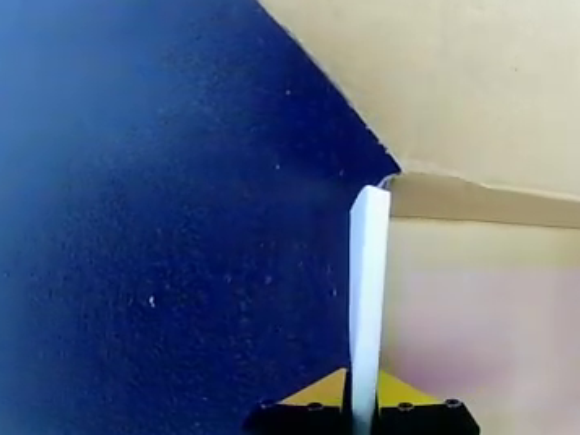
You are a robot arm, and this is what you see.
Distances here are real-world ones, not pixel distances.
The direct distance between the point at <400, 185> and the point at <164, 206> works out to 3 inches.
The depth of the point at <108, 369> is 4 inches.
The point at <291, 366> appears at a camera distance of 4 inches.
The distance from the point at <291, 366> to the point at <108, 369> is 3 inches.
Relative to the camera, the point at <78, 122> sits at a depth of 5 inches.
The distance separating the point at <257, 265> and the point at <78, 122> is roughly 4 inches.
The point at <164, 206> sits 4 inches from the camera.
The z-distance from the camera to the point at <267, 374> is 4 inches.
